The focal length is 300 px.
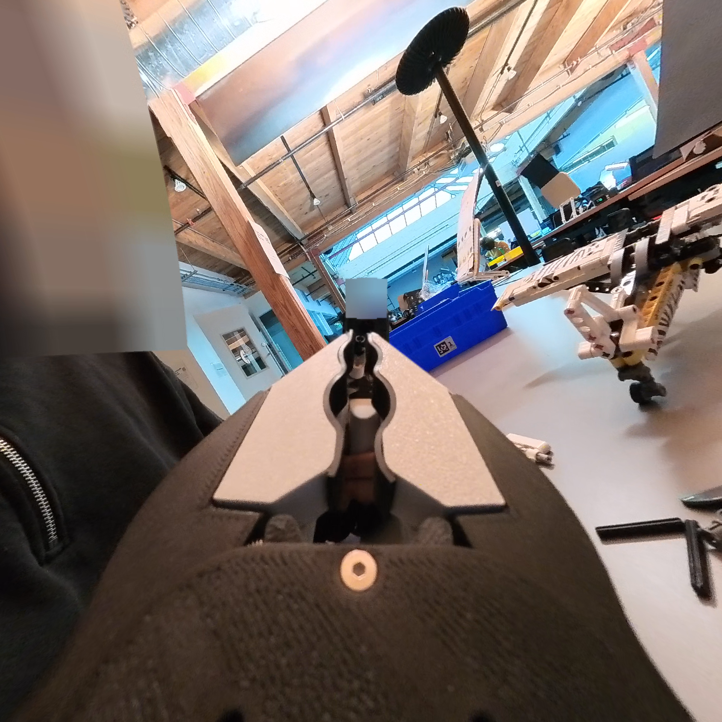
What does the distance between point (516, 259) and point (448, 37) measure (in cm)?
302.8

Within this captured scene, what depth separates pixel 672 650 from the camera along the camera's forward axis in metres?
0.097

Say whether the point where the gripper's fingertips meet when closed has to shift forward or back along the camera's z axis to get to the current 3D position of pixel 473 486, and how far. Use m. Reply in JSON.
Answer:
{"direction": "back", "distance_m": 0.085}

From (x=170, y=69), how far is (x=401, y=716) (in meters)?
2.568

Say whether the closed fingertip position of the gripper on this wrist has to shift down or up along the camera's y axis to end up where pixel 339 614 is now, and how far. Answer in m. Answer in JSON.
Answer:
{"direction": "down", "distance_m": 0.052}

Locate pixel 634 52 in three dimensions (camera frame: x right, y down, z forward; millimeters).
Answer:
(4362, -4933, 4837)

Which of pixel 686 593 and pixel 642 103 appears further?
pixel 642 103

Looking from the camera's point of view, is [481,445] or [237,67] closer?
[481,445]

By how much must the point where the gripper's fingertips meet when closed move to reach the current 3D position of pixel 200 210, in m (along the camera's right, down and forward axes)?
(-2.156, -2.005, 3.919)

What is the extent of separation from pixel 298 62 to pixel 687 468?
2.940 meters

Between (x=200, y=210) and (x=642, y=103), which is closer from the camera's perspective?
(x=200, y=210)

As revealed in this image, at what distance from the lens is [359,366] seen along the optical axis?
0.454 ft

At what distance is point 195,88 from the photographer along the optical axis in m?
2.062

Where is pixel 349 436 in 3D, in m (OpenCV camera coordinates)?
(-0.009, 0.059, 0.238)

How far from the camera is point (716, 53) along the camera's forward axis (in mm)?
326

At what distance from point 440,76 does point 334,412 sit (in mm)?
2145

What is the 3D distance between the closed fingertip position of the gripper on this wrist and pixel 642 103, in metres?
7.549

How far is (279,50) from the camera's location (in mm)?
2086

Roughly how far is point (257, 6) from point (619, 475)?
254.3 centimetres

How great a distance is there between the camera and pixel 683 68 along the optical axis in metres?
0.365

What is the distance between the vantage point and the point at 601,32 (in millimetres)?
4668

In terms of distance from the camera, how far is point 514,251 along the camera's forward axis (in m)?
4.133

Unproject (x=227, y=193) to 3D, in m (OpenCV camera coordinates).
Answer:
(-0.888, -1.114, 2.019)

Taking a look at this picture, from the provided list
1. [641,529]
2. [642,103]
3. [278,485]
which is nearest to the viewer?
[278,485]

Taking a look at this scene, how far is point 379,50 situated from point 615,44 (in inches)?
223.56

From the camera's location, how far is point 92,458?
0.722 feet

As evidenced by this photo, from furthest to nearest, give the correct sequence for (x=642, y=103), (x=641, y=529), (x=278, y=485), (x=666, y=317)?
(x=642, y=103) > (x=666, y=317) > (x=641, y=529) > (x=278, y=485)
